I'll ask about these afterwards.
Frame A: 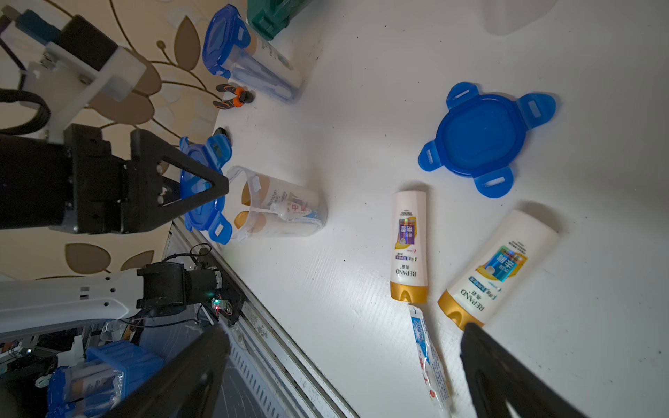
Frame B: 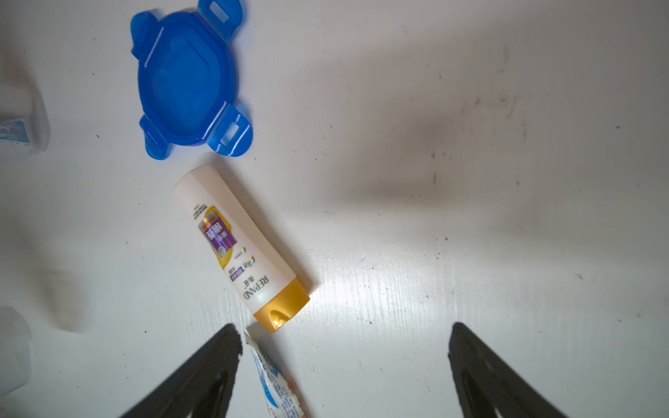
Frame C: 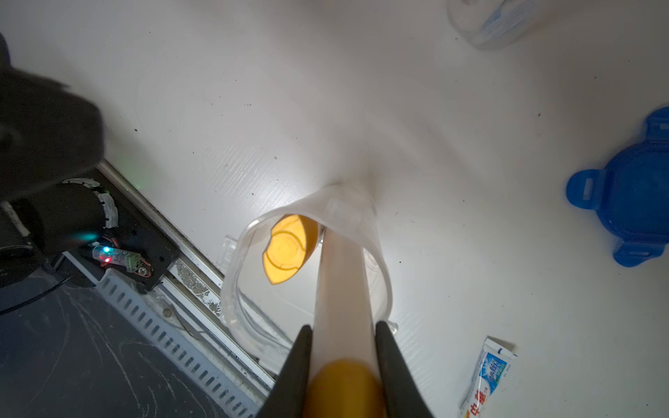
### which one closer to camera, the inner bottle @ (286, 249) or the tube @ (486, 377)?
inner bottle

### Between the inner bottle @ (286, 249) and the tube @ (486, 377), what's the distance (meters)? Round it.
0.28

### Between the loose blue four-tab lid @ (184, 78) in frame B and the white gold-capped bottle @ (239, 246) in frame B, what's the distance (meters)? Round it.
0.12

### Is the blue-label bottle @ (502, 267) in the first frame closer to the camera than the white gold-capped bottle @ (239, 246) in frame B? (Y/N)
N

